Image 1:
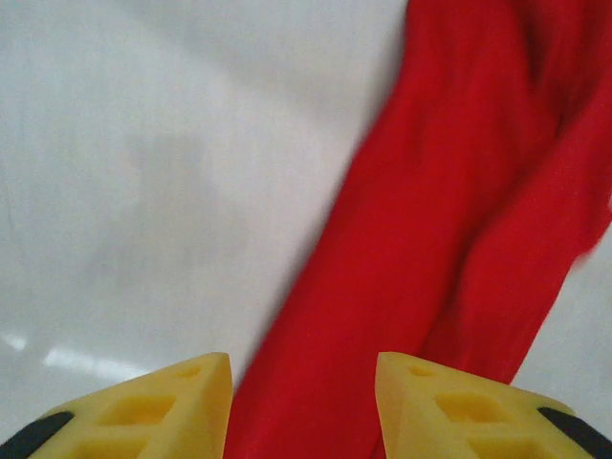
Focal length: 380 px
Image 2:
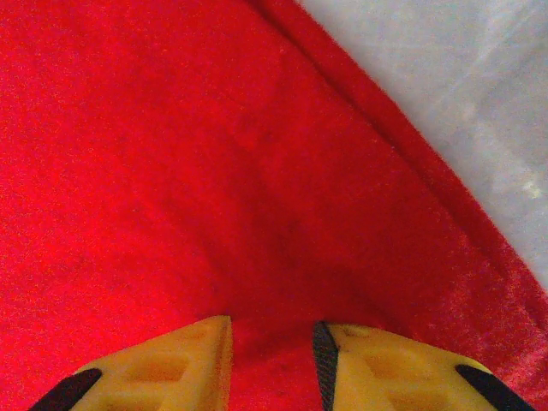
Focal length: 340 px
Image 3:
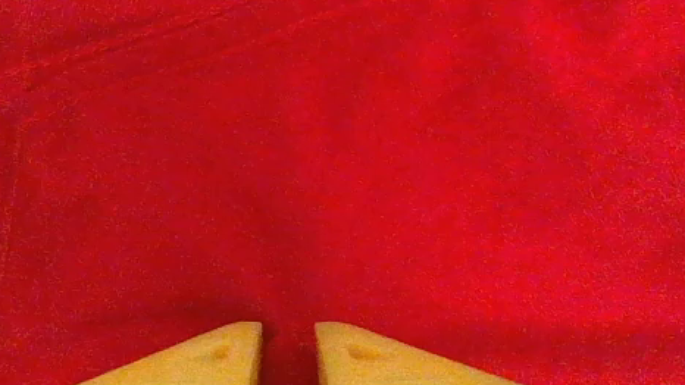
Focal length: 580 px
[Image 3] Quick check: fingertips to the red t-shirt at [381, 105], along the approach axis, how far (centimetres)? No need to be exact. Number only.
3

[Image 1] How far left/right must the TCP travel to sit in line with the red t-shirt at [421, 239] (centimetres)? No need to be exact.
7 to the right

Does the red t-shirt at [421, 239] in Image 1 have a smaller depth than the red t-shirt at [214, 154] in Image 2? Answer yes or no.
no

